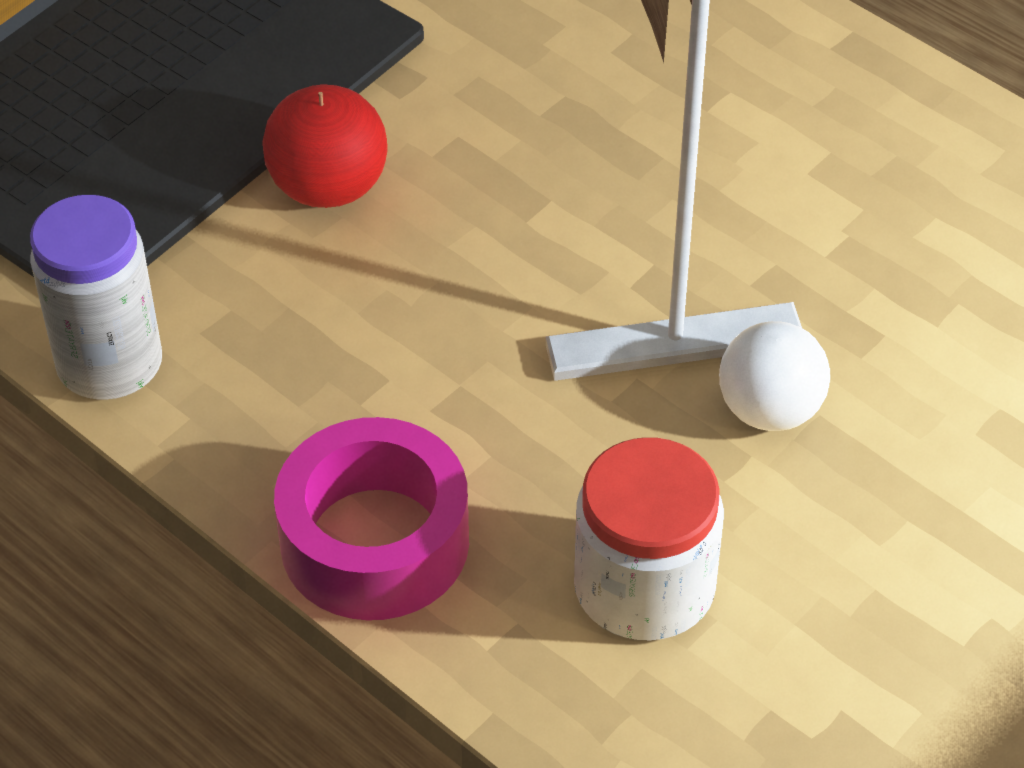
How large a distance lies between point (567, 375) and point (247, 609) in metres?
0.949

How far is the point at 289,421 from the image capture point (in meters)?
1.478

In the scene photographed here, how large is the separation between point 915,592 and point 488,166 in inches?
16.82

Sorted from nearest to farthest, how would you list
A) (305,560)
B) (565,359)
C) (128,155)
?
1. (305,560)
2. (565,359)
3. (128,155)

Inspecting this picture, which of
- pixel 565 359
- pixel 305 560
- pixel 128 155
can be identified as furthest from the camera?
pixel 128 155

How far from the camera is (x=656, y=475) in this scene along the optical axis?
4.371 ft

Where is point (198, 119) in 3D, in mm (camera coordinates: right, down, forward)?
(-213, -179, 1629)

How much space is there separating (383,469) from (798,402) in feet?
0.820

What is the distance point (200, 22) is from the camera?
1.689 m

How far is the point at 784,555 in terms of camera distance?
4.637 ft

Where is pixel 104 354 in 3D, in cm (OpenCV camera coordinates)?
(-24.6, -1.8, 145.0)

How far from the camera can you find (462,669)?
1.364 metres

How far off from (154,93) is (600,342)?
37.4cm

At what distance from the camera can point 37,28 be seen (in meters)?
1.687

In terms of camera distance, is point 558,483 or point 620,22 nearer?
point 558,483

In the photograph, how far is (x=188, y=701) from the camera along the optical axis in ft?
7.548

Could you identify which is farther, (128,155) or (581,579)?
(128,155)

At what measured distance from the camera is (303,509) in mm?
1376

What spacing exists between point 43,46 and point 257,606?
0.834m

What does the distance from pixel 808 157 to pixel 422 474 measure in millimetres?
387

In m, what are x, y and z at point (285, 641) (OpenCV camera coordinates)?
(-0.221, 0.251, 2.343)

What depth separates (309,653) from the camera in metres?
2.335
